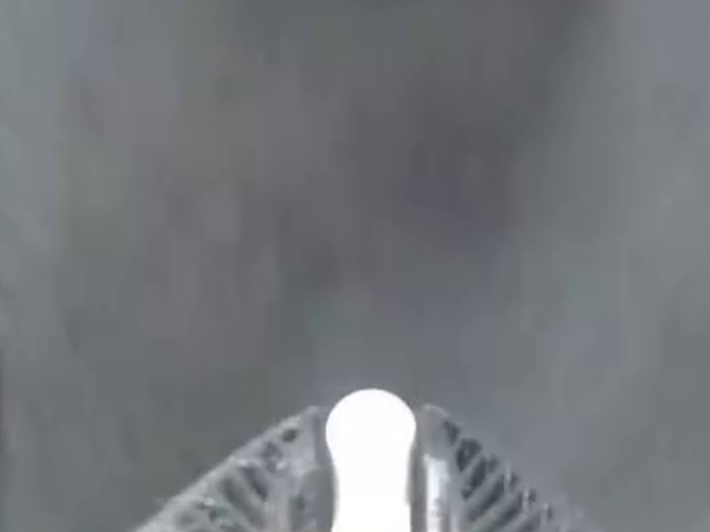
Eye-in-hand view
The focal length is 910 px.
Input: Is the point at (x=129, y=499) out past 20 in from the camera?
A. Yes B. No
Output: B
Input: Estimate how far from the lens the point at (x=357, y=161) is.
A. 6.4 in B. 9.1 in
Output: B
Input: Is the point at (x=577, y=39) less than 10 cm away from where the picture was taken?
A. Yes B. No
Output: B
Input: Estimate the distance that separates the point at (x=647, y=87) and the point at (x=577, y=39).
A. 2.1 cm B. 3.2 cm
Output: A
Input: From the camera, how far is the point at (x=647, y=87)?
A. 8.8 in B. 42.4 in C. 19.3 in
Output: A
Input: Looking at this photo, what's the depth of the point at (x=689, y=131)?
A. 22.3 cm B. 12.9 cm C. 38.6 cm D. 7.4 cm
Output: A
